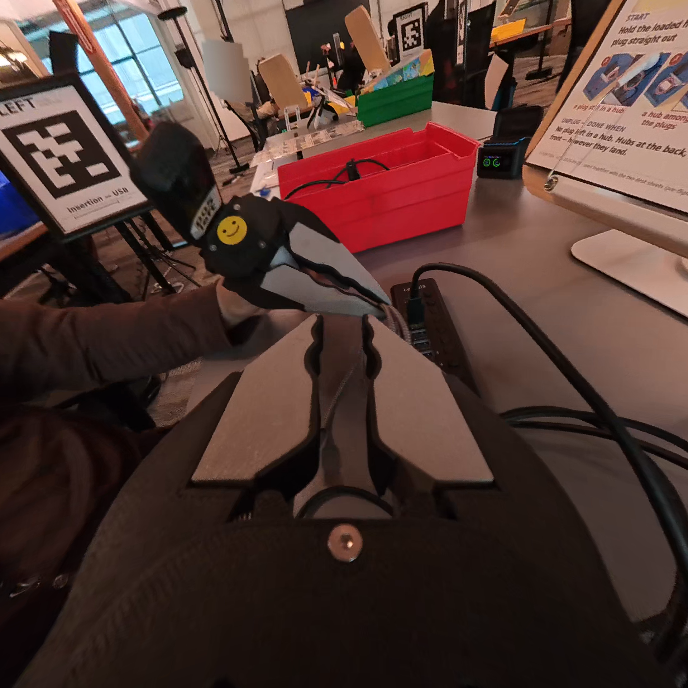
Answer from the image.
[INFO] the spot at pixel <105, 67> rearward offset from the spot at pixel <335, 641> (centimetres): 349.9
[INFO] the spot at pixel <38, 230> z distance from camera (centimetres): 134.3
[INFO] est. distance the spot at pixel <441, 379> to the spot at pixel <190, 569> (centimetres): 7.7
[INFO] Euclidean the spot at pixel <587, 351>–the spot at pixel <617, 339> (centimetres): 2.7
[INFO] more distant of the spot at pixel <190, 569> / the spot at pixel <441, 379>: spot at pixel <441, 379>
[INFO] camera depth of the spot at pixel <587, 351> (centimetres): 24.0
